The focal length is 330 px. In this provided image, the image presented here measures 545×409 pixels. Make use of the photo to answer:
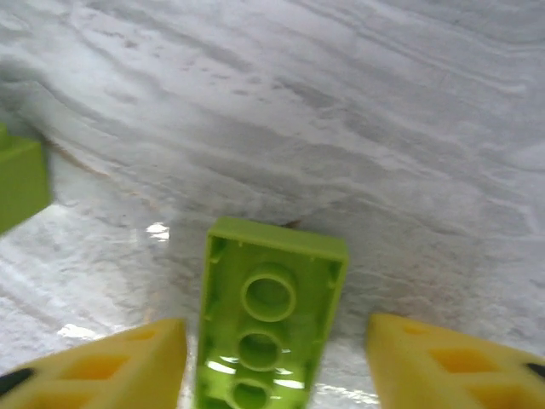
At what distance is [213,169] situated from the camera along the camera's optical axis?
0.274ft

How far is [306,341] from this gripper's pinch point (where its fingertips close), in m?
0.010

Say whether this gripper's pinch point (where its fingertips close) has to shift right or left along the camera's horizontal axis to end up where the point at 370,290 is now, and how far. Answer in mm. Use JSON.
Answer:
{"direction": "right", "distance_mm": 25}

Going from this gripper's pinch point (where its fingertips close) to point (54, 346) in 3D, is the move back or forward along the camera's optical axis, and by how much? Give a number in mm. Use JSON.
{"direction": "forward", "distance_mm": 17}

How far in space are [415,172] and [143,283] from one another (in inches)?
3.16

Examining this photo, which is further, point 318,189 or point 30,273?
point 30,273

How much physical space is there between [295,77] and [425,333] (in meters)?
0.065

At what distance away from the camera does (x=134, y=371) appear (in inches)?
2.49

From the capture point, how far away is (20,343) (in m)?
0.113

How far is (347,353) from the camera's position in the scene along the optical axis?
0.315 ft

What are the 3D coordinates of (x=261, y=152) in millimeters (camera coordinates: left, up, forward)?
(3, 13, 80)

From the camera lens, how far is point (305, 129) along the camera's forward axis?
77 mm

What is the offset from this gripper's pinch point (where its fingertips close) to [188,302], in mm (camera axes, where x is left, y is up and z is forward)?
(26, 7, 4)

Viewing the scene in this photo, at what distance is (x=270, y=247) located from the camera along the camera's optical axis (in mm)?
79

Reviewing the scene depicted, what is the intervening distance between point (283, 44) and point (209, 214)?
4.5 centimetres

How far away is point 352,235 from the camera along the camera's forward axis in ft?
0.276

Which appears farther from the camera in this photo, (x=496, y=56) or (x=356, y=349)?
(x=356, y=349)

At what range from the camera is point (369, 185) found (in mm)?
80

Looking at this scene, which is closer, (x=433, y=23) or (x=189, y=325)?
(x=433, y=23)

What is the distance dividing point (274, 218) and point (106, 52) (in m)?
0.057

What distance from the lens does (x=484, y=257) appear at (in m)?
0.081

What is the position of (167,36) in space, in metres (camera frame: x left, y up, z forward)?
(0.024, 0.038, 0.075)

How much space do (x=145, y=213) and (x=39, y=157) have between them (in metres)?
0.030

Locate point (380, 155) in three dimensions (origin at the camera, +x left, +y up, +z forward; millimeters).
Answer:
(-25, 11, 77)

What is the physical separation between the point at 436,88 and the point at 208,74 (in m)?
0.051
